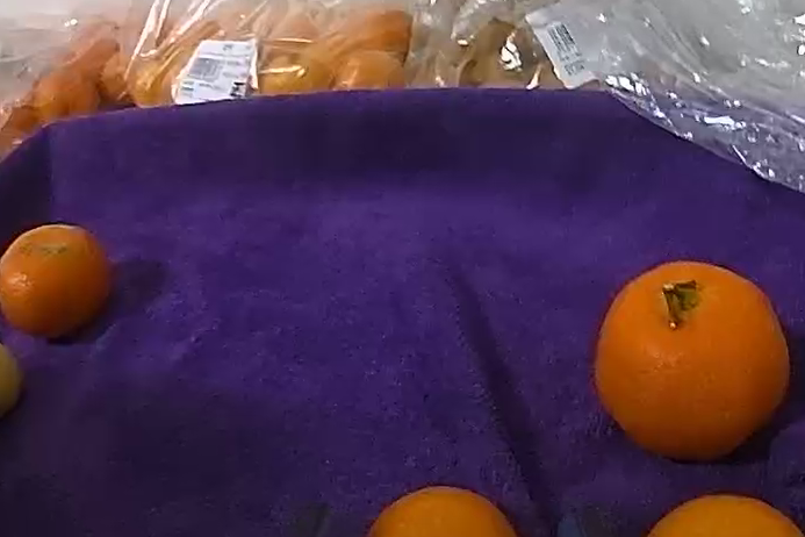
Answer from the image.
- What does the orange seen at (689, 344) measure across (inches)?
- around 1.6 inches
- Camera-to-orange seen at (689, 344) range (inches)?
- around 5.3 inches
